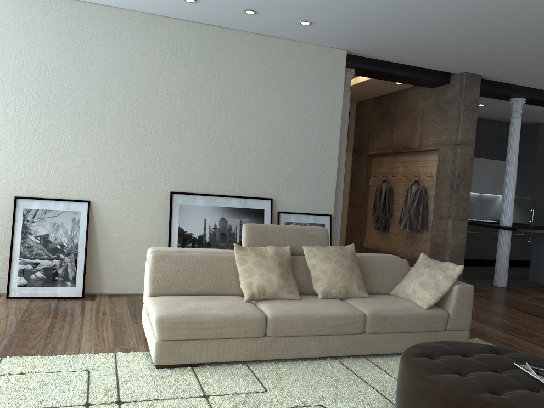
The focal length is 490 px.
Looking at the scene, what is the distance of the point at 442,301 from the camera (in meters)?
4.05

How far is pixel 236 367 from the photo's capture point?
3.32m

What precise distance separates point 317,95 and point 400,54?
1.16 m

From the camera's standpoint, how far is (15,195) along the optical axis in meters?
4.81

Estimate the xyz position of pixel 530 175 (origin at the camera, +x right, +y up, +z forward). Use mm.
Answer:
(5348, 585, 10076)

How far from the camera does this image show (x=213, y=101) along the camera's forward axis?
5.42 meters

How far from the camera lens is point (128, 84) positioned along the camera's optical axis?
201 inches

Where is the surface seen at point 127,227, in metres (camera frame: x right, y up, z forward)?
(-1.54, -0.25, 5.19)

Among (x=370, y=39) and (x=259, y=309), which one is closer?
(x=259, y=309)

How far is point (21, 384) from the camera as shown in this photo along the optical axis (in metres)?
2.82

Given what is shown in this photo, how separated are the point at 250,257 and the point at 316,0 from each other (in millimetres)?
2423

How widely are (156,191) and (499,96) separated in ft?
17.6

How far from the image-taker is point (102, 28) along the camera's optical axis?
16.4 feet

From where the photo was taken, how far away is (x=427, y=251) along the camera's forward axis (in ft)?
23.6

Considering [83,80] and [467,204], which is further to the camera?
[467,204]

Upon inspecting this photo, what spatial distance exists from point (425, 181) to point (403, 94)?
1.52 metres

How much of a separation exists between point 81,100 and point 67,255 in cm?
158

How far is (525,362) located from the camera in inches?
112

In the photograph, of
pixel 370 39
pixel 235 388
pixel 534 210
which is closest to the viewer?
pixel 235 388

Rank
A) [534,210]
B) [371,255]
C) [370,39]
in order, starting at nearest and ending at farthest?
1. [371,255]
2. [370,39]
3. [534,210]

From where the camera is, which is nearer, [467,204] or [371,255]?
[371,255]

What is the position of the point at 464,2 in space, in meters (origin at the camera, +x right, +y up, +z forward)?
(1.67, 1.75, 4.24)

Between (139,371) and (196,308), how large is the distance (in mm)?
541
